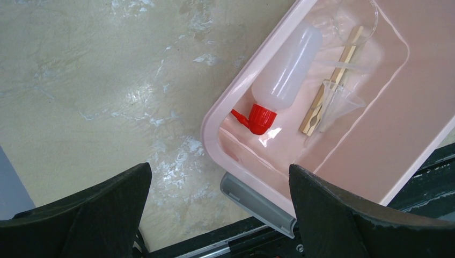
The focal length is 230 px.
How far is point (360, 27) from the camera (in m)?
0.345
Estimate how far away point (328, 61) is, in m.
0.352
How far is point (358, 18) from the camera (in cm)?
34.2
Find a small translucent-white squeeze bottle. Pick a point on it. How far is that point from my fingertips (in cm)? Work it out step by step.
Where the fingertips would meet: at (219, 168), depth ~ 14.8 cm
Small translucent-white squeeze bottle: at (277, 84), depth ~ 29.0 cm
Forward = object depth - fingertip depth = 29.0 - 14.8 = 14.2 cm
Right of the fingertips ~ 6.6 cm
Down from the fingertips ~ -8.1 cm
Straight-line distance = sqrt(forward**2 + right**2 + down**2) = sqrt(14.2**2 + 6.6**2 + (-8.1)**2) = 17.6 cm
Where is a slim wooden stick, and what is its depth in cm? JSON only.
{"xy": [312, 119], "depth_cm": 36.3}
